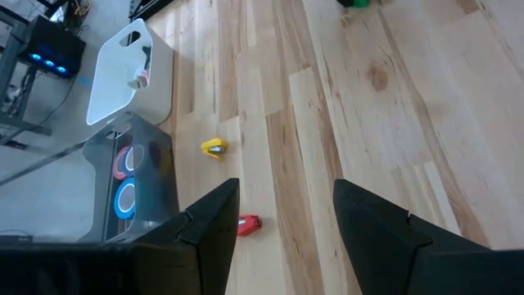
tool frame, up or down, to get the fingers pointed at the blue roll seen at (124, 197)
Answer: down
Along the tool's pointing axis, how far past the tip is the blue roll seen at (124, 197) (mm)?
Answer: 253 mm
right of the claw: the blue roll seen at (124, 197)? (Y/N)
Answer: N
